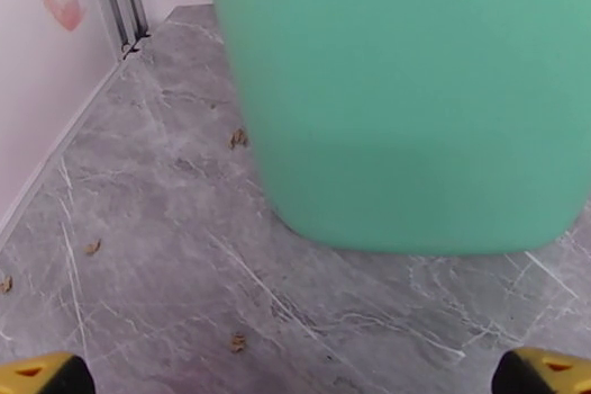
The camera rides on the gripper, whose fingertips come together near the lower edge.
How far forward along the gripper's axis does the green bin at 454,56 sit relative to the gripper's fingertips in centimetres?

7.4

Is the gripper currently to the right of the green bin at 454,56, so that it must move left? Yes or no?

no

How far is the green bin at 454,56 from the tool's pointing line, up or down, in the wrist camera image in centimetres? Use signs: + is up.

4.7

